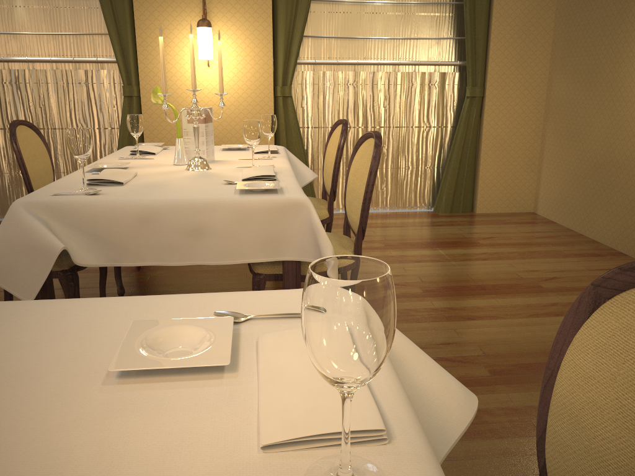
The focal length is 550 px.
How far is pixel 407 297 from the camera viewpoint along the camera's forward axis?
3.06 meters

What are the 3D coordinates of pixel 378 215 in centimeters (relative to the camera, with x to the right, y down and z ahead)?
(55, -21, 499)

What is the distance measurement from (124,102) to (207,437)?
437cm

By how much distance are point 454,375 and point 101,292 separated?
1.72 metres

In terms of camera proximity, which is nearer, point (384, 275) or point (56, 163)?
point (384, 275)

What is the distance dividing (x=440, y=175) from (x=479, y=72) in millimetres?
960

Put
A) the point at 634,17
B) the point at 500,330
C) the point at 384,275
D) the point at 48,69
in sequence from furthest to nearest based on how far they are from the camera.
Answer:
the point at 48,69, the point at 634,17, the point at 500,330, the point at 384,275

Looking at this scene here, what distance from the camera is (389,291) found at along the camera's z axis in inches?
18.7

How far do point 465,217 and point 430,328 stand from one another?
2.44 meters

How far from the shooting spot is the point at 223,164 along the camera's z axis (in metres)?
2.74

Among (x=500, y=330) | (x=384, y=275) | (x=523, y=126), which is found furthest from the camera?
(x=523, y=126)

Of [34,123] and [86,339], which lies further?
[34,123]

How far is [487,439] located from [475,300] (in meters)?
1.27

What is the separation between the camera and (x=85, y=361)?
79 centimetres

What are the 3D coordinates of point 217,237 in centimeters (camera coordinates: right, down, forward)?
(-36, 0, 197)

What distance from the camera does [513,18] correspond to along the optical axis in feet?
15.3

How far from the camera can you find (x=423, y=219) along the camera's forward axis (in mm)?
4857

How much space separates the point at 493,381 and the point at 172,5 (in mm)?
3710

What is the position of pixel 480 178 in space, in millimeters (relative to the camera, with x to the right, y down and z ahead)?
(1481, -539, 5004)

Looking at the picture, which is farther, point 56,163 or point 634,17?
point 56,163

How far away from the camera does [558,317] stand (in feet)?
9.23

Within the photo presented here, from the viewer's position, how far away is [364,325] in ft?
1.52

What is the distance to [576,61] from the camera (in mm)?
4397
